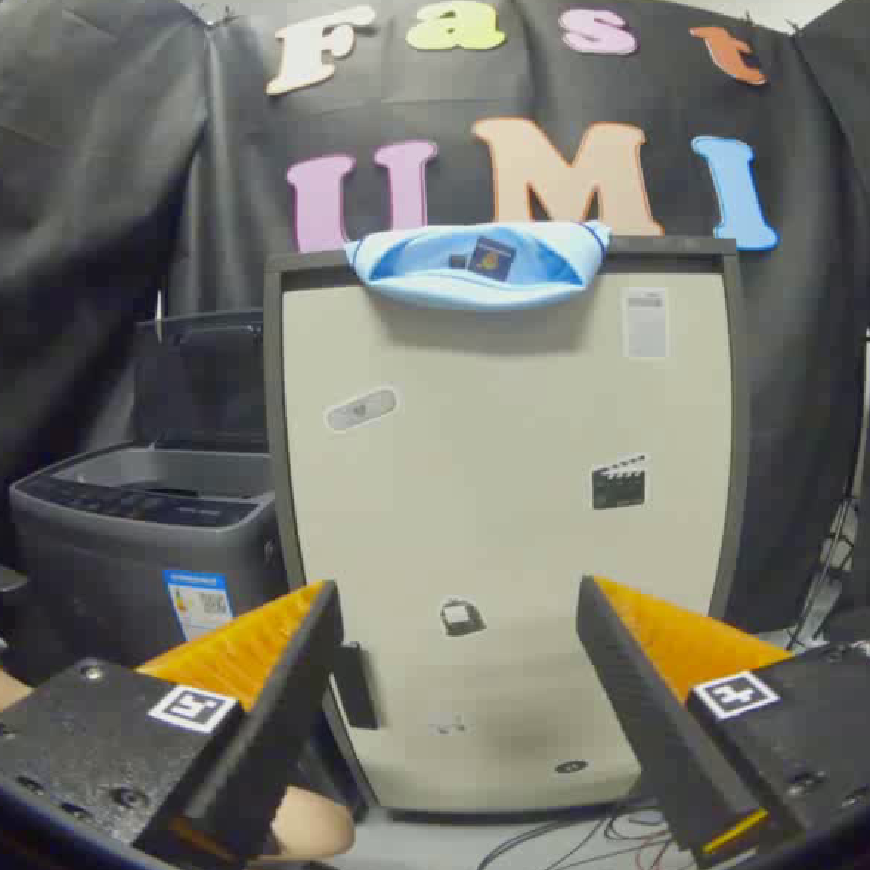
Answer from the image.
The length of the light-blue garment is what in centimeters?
15.8 centimetres
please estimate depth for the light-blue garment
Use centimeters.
30.6 centimetres
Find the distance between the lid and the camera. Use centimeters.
63.9 centimetres
